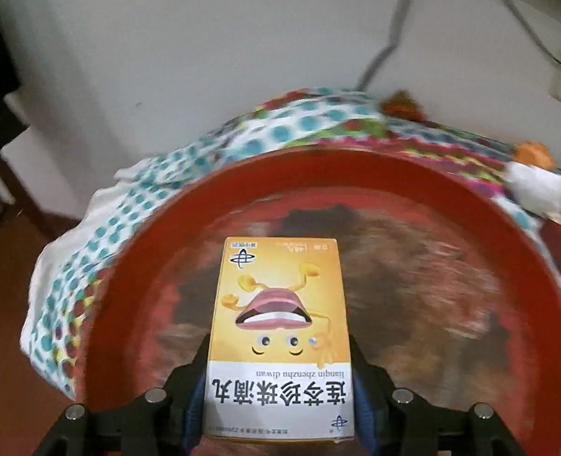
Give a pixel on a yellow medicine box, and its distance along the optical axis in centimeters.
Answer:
(279,329), 9.7 centimeters

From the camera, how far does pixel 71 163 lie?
763 mm

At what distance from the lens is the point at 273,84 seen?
42.1 cm

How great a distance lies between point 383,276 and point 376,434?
0.470 ft

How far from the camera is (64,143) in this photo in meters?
0.694

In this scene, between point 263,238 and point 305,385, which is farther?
point 263,238

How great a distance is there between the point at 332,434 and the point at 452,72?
16.87 inches

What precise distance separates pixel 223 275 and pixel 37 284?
1.582 ft

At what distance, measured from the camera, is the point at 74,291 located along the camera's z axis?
31.9 cm

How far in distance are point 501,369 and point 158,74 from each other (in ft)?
2.084

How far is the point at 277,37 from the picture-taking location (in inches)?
14.05

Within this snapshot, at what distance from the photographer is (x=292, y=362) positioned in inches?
3.53

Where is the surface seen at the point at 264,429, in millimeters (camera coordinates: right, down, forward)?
(-5, 64, 75)

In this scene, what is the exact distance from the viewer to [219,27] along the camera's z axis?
1.190 ft

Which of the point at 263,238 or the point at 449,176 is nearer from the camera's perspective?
the point at 263,238

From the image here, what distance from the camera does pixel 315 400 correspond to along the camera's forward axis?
0.265 ft

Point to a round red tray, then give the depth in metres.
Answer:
[514, 268], 0.167 metres

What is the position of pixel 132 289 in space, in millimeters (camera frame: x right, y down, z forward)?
(-103, 40, 174)
